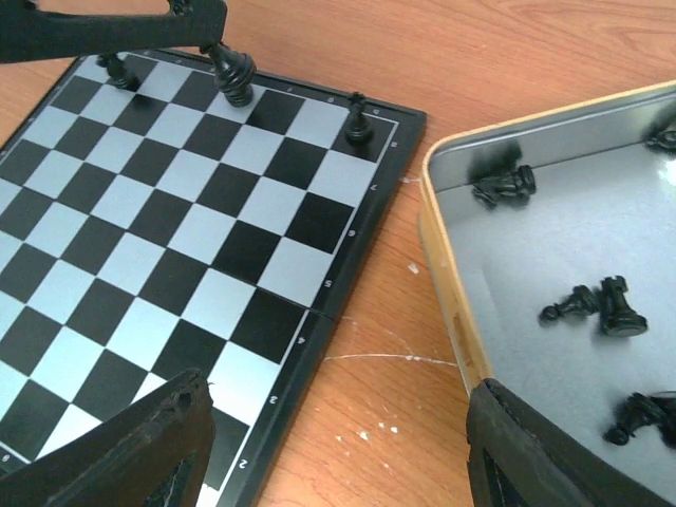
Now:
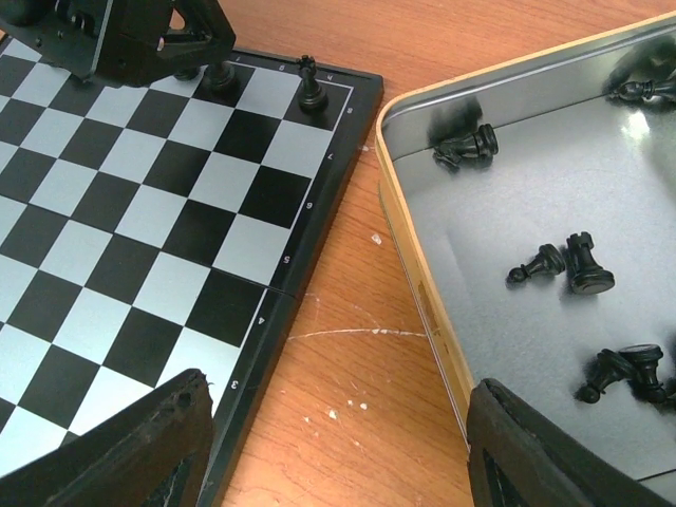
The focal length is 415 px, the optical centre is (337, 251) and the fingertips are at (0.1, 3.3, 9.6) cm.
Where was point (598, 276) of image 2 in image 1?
[631, 321]
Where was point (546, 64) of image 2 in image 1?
[587, 114]
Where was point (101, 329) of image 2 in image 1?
[151, 337]
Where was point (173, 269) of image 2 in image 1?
[220, 286]
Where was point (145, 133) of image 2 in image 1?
[199, 155]
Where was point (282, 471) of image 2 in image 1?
[312, 486]
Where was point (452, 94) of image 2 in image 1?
[496, 137]
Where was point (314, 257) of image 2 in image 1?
[353, 282]
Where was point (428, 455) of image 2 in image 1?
[455, 483]
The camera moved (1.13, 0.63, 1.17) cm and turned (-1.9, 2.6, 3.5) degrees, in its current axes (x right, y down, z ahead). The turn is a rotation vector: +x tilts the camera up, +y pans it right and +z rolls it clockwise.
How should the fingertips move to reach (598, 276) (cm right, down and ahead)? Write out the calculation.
Match in image 1: (631, 321)
Lens distortion: small
Corrected for the turn = (631, 321) rotated by (1.9, -2.6, -3.5) degrees = (606, 288)
Disparity in y = 288 - 276 = 12 px
Pixels from centre = 288 - 251 = 37 px
Depth = (focal length * move down - pixels from centre * move ahead) / disparity = (415 * 0.63 - 37 * 1.17) / 12 = (261.45 - 43.29) / 12 = 218.16 / 12 = 18.2 cm
Right of the camera ~ 11.6 cm
Down from the camera ~ 1.1 cm
Offset = (right, down, depth) - fingertips = (11.6, 1.1, 18.2) - (0.1, 3.3, 9.6) = (11.5, -2.2, 8.6) cm
Between the fingers? no
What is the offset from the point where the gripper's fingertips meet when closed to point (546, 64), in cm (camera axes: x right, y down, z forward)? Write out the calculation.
Match in image 1: (587, 114)
Lens distortion: small
Corrected for the turn = (587, 114) rotated by (1.9, -2.6, -3.5) degrees = (556, 88)
Disparity in y = 88 - 64 = 24 px
Pixels from centre = 88 - 251 = -163 px
Depth = (focal length * move down - pixels from centre * move ahead) / disparity = (415 * 0.63 - (-163) * 1.17) / 24 = (261.45 - (-190.71)) / 24 = 452.16 / 24 = 18.8 cm
Right of the camera ~ 9.6 cm
Down from the camera ~ -8.6 cm
Offset = (right, down, depth) - fingertips = (9.6, -8.6, 18.8) - (0.1, 3.3, 9.6) = (9.5, -11.9, 9.2) cm
Between the fingers? no
